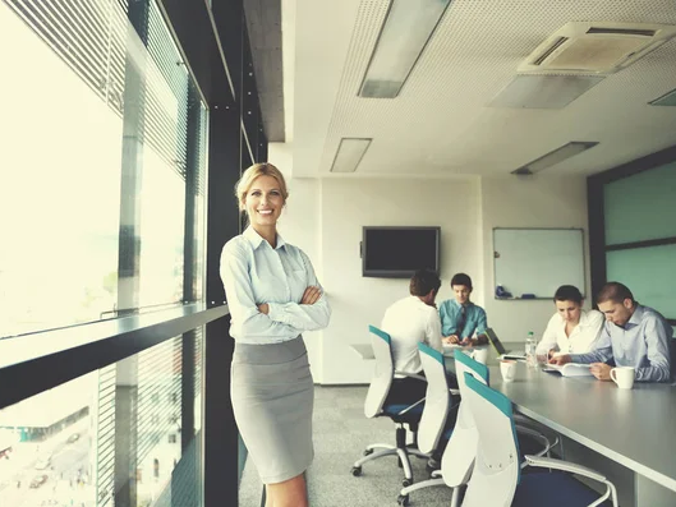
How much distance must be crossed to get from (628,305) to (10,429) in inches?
141

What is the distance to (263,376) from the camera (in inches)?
75.5

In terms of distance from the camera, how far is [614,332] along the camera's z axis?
11.6 feet

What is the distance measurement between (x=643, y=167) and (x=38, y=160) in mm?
7074

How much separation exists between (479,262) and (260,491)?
4933 mm

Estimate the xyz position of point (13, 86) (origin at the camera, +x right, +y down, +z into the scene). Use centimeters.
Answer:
(-59, -31, 90)

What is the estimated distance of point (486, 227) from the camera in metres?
7.25

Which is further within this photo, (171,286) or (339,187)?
(339,187)

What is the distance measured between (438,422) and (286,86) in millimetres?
3834

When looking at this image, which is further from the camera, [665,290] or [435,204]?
[435,204]

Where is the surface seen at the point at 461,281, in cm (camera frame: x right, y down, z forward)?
(131, 30, 528)

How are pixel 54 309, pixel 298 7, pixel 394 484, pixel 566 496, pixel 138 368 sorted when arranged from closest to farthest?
pixel 54 309 < pixel 138 368 < pixel 566 496 < pixel 298 7 < pixel 394 484

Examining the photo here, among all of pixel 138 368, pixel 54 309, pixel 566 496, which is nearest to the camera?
pixel 54 309

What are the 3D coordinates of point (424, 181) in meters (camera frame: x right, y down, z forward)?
(1.29, -1.07, 7.43)

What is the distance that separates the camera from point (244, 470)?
12.5 feet

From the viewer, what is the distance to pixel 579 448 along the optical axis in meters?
2.91

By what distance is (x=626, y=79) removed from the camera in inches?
155

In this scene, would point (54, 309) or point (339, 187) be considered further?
point (339, 187)

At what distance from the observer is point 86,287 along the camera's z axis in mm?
1238

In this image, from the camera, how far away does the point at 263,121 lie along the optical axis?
626cm

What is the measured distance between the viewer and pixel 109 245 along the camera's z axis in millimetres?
1375

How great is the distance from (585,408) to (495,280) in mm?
4916

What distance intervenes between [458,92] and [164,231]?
3050mm
